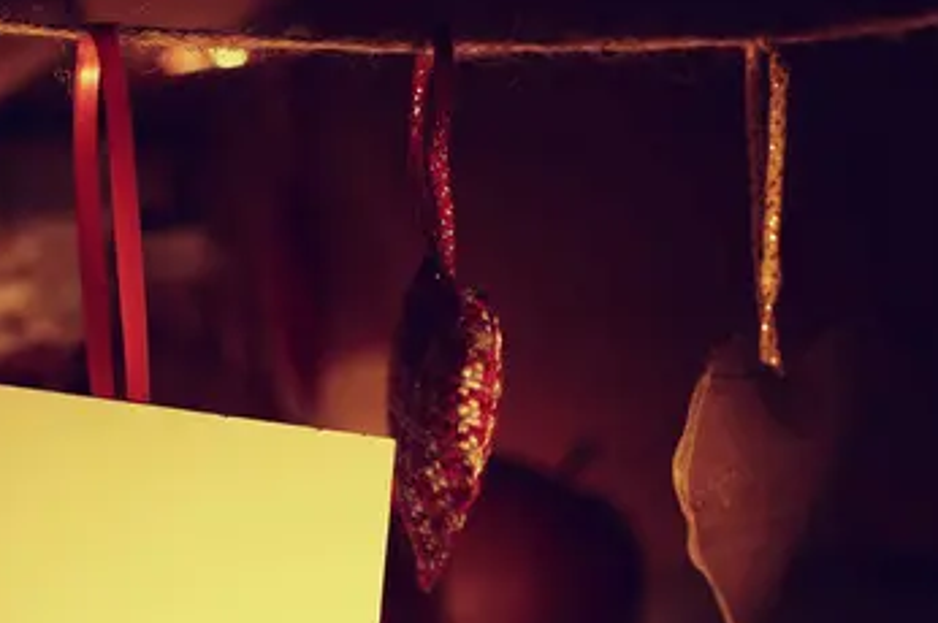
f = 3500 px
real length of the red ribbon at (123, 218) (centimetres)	6
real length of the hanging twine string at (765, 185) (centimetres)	6
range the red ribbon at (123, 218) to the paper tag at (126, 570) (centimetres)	6
